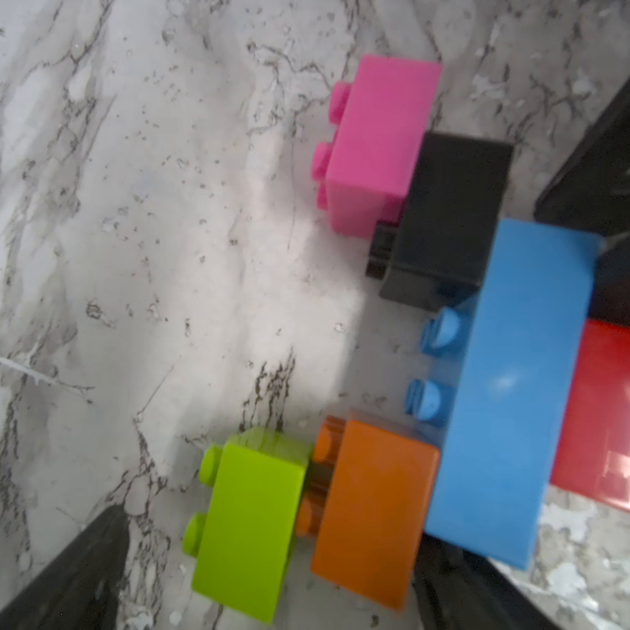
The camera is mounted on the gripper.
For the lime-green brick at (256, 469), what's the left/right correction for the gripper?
Left by 0.1 in.
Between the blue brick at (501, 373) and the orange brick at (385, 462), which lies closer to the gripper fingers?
The orange brick.
